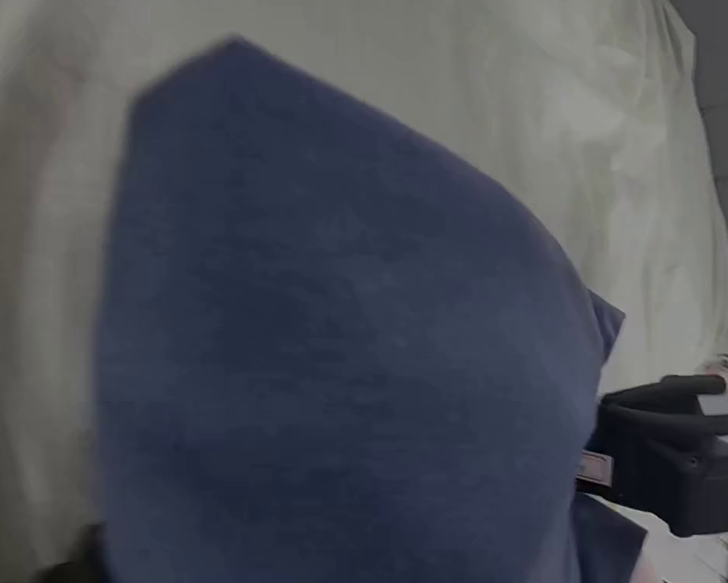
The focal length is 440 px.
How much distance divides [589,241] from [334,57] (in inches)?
7.69

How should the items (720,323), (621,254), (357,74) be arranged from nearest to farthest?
(357,74) < (621,254) < (720,323)

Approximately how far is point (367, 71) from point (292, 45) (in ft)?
0.091

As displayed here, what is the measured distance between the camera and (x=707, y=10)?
2.074ft

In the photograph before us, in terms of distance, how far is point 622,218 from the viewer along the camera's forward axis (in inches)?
11.26

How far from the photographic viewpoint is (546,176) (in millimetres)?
204

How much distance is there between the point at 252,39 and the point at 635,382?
13.01 inches

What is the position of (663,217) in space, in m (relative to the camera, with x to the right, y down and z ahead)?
(0.350, -0.093, 0.431)

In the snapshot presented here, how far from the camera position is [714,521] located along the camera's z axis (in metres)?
0.109

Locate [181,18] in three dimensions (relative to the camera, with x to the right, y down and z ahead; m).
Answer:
(-0.045, -0.060, 0.084)

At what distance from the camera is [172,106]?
8.2 cm

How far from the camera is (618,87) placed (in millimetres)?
338

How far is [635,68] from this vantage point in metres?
0.411

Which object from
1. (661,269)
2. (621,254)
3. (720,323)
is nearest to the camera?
(621,254)

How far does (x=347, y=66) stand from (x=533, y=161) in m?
0.117

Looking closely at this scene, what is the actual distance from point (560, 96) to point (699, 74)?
799 millimetres

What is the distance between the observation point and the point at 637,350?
295 millimetres

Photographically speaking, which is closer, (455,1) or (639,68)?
(455,1)

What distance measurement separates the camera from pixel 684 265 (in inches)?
18.69

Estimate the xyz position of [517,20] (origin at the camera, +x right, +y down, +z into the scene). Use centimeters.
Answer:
(7.3, -14.9, 20.0)

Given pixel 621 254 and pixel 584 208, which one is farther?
pixel 621 254

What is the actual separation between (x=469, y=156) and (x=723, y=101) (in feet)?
2.948

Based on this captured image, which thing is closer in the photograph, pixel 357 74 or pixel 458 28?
pixel 357 74
